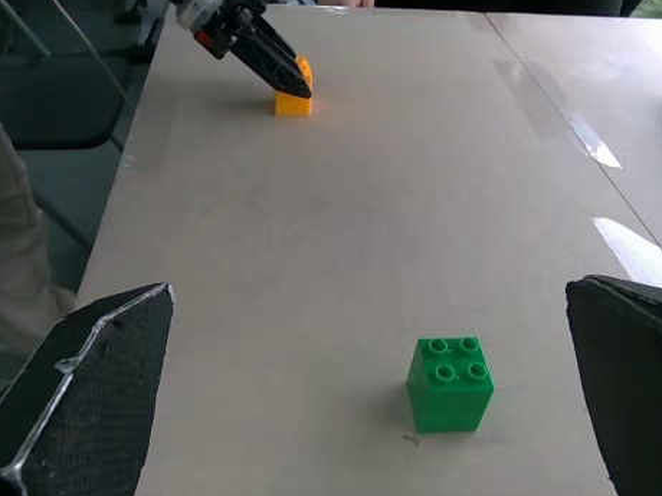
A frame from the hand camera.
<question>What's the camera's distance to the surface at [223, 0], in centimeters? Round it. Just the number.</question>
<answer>42</answer>
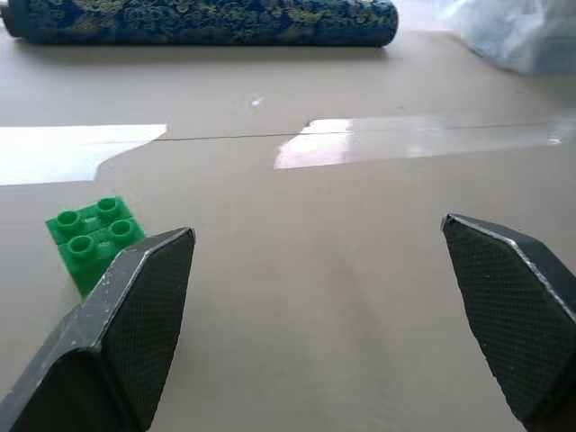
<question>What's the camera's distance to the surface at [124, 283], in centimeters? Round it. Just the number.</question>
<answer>7</answer>
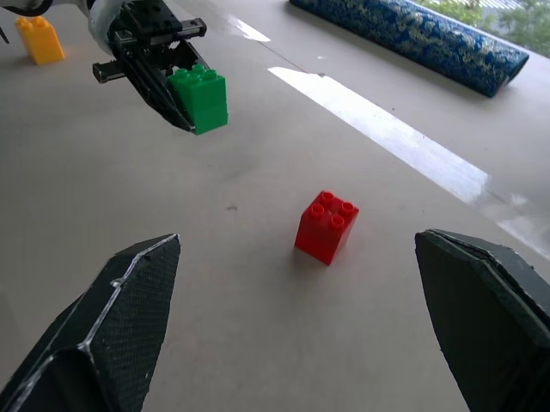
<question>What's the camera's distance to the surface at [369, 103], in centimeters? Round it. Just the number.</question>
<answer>40</answer>
